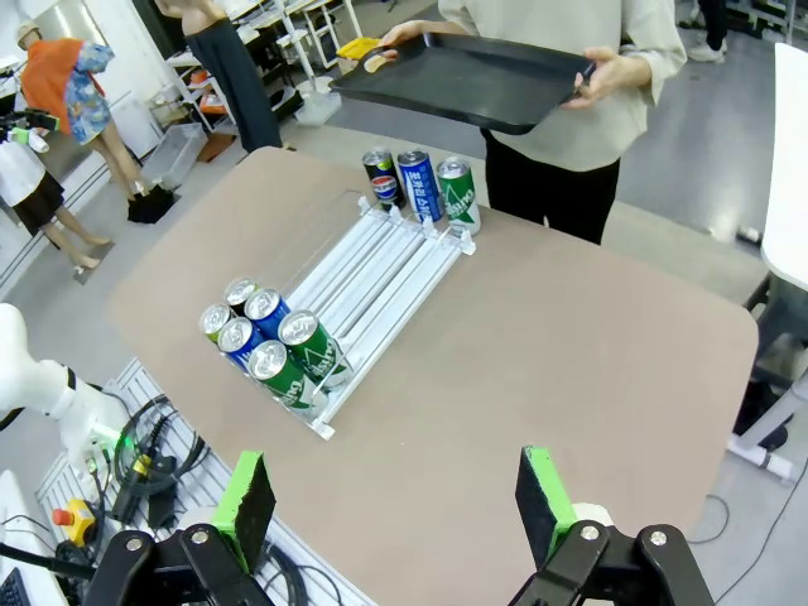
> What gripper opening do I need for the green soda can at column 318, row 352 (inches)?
About 2.0 in
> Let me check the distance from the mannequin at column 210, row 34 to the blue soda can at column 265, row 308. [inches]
About 84.7 in
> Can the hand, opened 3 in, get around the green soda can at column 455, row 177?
Yes
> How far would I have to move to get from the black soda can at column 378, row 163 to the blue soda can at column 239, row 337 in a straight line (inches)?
About 15.0 in
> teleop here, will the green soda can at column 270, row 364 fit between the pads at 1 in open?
No
